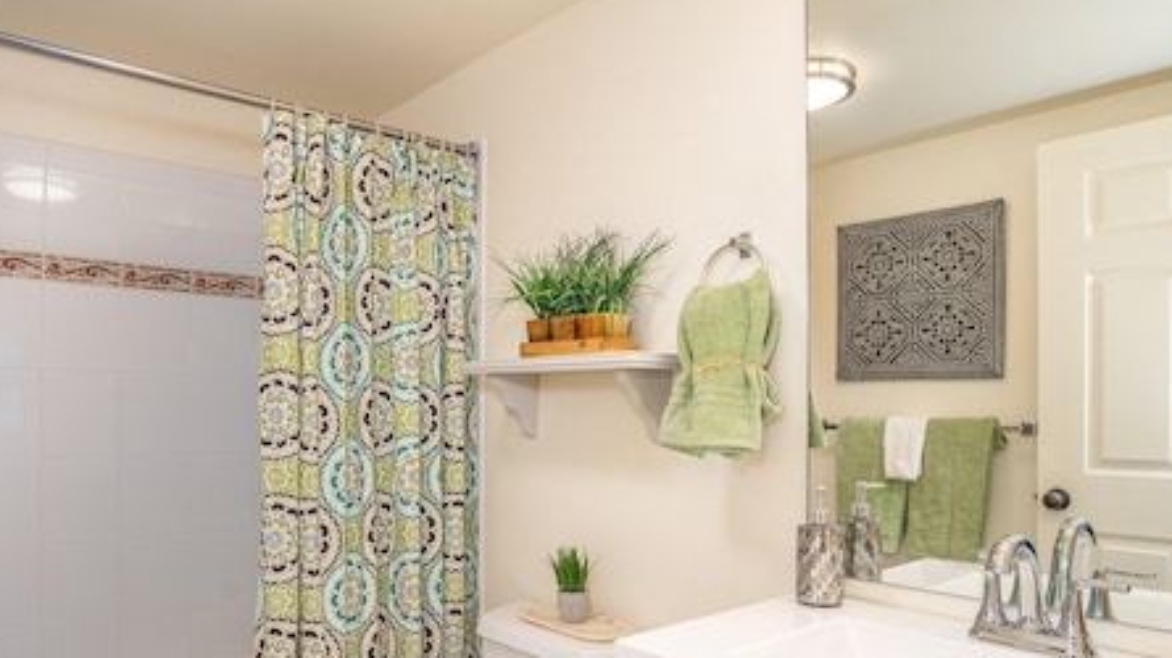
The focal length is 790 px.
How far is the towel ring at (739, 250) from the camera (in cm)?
162.4
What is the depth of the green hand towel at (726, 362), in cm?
152.6
